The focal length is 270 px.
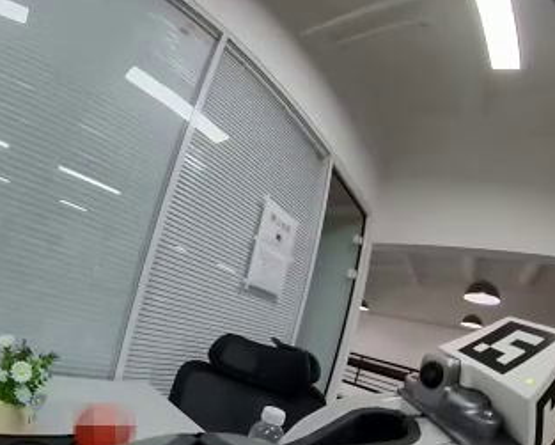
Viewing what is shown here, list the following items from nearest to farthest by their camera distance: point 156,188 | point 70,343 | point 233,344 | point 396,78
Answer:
point 70,343
point 233,344
point 156,188
point 396,78

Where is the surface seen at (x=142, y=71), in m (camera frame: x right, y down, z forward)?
(-0.478, -0.622, 0.948)

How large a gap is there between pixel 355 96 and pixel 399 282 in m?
3.86

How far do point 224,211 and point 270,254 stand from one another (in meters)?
0.38

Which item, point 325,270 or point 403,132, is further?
point 403,132

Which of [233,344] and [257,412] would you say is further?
[233,344]

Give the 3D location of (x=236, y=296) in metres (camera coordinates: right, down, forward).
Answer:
(-0.189, 0.358, 1.258)

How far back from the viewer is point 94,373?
0.66 meters

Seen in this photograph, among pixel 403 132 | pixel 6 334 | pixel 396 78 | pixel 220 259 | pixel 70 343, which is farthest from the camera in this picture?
pixel 403 132

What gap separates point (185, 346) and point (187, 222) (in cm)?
53.0

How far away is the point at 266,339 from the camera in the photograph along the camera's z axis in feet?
4.71

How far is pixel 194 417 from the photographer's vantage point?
67.6cm

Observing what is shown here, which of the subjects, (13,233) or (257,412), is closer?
(13,233)

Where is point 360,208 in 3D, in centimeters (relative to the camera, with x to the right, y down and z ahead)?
(77.8, -14.5, 263.3)

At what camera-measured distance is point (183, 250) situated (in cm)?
103.0

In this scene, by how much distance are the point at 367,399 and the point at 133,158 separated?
990 mm

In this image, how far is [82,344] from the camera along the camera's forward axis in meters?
0.65

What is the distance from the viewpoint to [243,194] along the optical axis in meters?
1.35

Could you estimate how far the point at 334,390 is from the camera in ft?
7.08

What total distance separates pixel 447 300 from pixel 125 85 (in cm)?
554.3

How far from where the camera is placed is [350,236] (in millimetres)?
2712

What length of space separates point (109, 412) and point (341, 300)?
2.41m

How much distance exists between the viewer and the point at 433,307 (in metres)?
4.70
